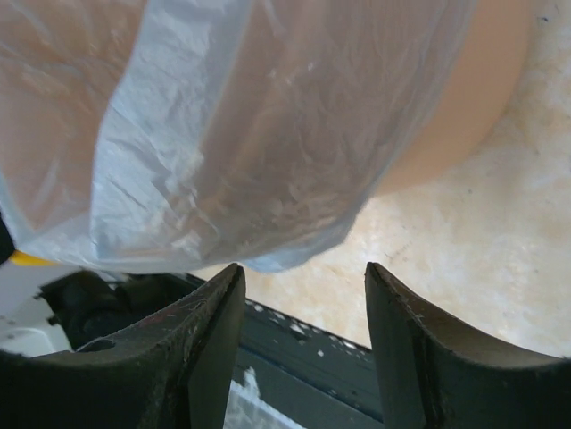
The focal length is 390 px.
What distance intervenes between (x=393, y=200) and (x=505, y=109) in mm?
109

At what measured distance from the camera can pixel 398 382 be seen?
0.307 ft

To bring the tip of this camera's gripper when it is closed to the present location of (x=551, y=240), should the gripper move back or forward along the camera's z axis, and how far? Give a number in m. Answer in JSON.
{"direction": "forward", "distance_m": 0.096}

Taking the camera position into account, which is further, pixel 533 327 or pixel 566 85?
pixel 533 327

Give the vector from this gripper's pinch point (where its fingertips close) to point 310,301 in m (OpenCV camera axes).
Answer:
(0.018, 0.069, 0.250)

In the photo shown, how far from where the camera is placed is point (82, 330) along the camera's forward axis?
1.508 ft

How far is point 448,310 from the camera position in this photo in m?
0.299

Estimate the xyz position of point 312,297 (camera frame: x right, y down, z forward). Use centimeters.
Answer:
(2.9, 8.5, 39.5)

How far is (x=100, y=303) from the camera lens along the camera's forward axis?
0.476m

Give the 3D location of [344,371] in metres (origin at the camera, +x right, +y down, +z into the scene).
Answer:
(0.059, 0.154, 0.374)

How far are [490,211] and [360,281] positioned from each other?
0.433 ft

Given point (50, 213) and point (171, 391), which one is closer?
point (171, 391)

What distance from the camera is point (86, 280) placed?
1.645 feet

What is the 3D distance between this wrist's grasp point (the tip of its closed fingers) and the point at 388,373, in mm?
53

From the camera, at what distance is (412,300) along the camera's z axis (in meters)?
0.101

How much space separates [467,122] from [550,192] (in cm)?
7.3

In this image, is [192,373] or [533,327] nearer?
[192,373]

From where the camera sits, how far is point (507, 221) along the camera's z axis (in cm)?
26.2

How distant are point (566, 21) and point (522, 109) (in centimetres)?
5.7

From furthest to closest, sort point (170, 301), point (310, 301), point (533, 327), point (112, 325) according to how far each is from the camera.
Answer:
1. point (170, 301)
2. point (112, 325)
3. point (310, 301)
4. point (533, 327)

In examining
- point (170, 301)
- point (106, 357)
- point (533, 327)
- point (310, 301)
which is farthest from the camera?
point (170, 301)

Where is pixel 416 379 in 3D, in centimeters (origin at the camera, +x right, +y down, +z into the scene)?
(2.7, 3.4, 7.8)

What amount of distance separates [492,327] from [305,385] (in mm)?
210

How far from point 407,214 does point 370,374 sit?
157 millimetres

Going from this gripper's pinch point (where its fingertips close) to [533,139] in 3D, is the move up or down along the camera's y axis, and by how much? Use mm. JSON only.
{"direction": "up", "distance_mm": 72}

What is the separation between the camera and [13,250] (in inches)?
14.77

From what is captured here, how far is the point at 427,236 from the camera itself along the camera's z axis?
0.999 ft
